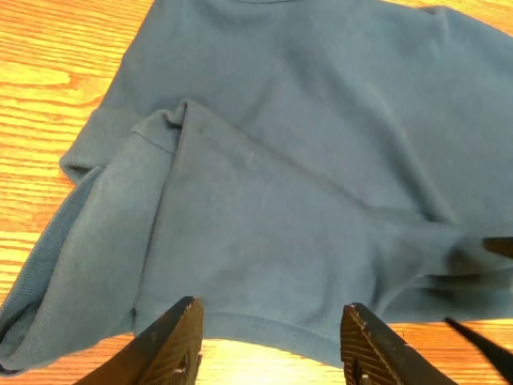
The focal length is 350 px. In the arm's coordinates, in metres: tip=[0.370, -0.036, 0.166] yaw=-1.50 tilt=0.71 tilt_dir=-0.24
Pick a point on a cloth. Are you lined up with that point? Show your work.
Cloth: pixel (322, 138)
Where the gripper would land if it went straight down: (213, 286)
Gap right in the image ≈ 0.090 m
Gap up in the image ≈ 0.126 m
Image right, in the arm's axes = (cos(yaw), sin(yaw)) = (cos(-1.50), sin(-1.50)) = (0.071, -0.997)
Image up, in the arm's axes = (-sin(yaw), cos(yaw)) = (0.997, 0.071)
Move = gap right · image right + gap up · image up = 0.090 · (0.071, -0.997) + 0.126 · (0.997, 0.071) = (0.132, -0.081) m
Target = tip + move = (0.370, -0.036) + (0.132, -0.081) = (0.502, -0.117) m
Distance to move = √(0.132² + (-0.081)²) = 0.155 m
Lined up (within 0.02 m)? 0.155 ≥ 0.02, so no
